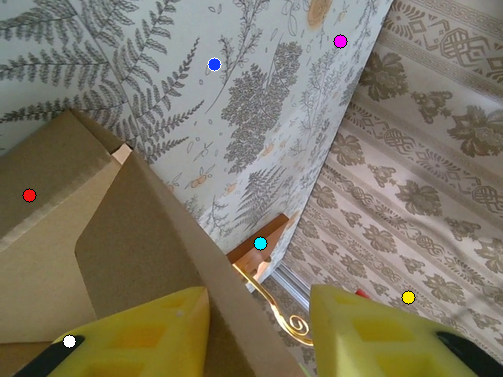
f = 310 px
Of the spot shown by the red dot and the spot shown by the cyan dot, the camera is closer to the spot shown by the red dot.
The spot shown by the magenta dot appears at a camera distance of 293 millimetres.
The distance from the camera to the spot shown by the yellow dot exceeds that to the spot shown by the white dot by 556 millimetres.
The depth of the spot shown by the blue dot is 189 millimetres.
